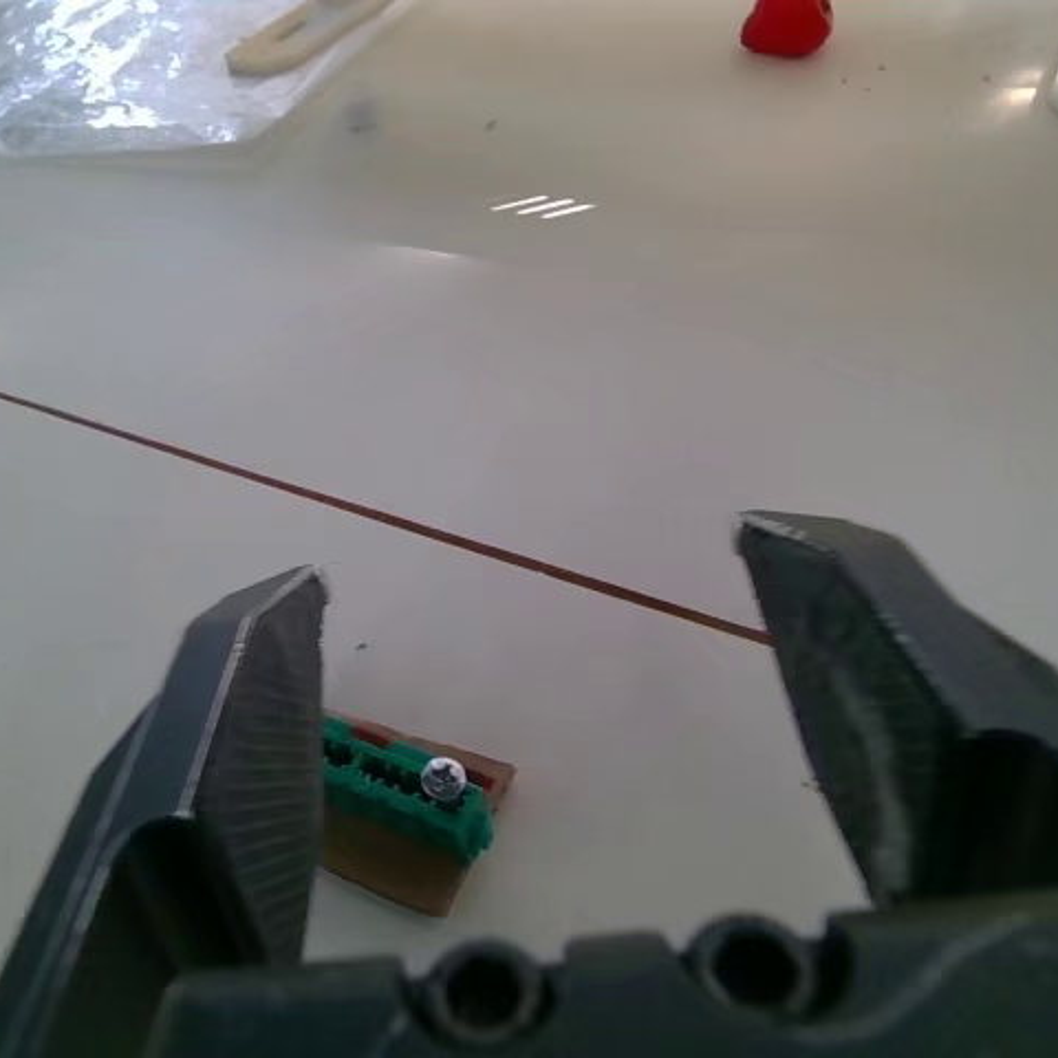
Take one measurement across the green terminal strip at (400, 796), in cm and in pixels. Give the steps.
True span ≈ 1.4 cm
Opposite edges: (389, 825), (420, 749)
Apparent span = √((420 − 389)² + (825 − 749)²) = 82 px
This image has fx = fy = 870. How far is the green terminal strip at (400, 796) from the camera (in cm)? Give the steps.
Depth = focal length × true span ÷ apparent span = 870 × 1.4 ÷ 82 = 14.9 cm
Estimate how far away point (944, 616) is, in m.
0.070
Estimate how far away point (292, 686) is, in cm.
8.6
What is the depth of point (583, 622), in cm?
17.7
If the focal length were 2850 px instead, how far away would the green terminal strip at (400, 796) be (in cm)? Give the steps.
Depth = focal length × true span ÷ apparent span = 2850 × 1.4 ÷ 82 = 48.7 cm
